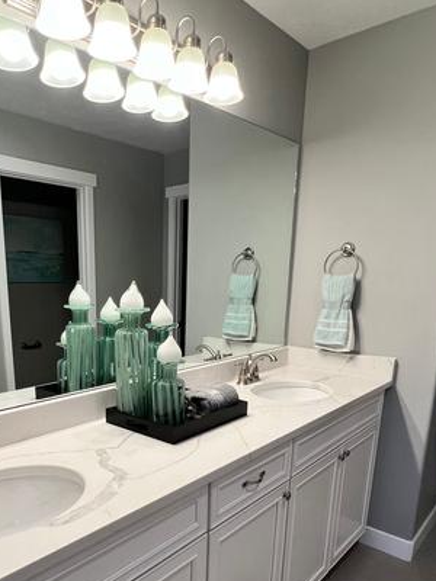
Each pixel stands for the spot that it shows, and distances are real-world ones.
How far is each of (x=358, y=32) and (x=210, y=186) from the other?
0.90 m

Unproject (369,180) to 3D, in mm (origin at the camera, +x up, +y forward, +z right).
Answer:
(431, 2230, 632)

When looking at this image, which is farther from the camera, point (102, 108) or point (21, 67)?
point (102, 108)

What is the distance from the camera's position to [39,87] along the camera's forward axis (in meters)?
1.35

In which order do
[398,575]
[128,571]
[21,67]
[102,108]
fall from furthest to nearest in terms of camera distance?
[398,575] > [102,108] > [21,67] > [128,571]

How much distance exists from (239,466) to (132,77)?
49.4 inches

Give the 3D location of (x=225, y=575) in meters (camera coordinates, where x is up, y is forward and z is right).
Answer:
(-0.80, 1.13, 0.03)

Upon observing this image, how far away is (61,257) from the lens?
140 cm

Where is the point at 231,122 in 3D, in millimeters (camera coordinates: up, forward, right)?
(641, 2056, 33)

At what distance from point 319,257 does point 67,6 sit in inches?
59.9

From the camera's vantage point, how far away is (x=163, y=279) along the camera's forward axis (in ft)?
5.79

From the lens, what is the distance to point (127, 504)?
0.83 metres

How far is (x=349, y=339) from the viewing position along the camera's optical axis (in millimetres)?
2176

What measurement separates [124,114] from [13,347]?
2.80ft

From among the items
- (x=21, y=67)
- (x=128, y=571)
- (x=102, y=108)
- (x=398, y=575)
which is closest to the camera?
(x=128, y=571)

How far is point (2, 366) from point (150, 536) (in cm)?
65

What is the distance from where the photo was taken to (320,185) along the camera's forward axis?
92.8 inches

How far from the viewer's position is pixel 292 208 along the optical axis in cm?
238

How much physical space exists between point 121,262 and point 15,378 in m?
0.56

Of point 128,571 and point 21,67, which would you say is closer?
point 128,571

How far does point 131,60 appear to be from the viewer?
1498 millimetres

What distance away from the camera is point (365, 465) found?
79.3 inches

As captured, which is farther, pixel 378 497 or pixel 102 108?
pixel 378 497
